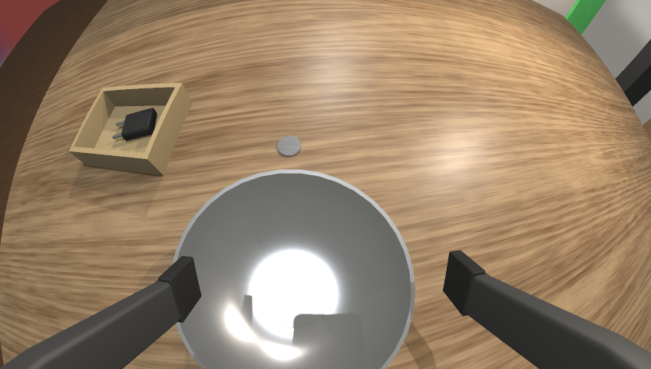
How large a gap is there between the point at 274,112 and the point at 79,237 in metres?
0.269

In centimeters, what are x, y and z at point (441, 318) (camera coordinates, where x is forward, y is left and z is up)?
(19.9, -10.4, -12.0)

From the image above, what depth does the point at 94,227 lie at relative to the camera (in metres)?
0.207

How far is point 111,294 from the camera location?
0.183 meters

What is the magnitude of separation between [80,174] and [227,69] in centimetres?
23.4

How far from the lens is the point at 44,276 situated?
17.3 cm

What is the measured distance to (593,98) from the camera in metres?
0.383

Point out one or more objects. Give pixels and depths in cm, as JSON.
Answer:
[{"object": "tray", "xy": [116, 111], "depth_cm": 26.4}, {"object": "charger", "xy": [137, 124], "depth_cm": 23.9}, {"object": "bowl", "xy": [296, 277], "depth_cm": 20.5}, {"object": "coin", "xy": [289, 145], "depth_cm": 25.6}]

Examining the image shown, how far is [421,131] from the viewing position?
27.7 centimetres

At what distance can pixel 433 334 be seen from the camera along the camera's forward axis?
0.635ft

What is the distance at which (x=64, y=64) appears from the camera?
0.315 meters

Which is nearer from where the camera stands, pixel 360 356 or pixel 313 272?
pixel 360 356

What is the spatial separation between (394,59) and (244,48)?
0.207 metres

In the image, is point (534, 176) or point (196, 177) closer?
point (196, 177)

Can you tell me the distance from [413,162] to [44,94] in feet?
8.483

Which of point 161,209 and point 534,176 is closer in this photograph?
point 161,209

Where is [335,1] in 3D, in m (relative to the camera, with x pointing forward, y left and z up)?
(0.384, -0.018, 0.317)

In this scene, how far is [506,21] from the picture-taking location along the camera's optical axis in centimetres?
44.5
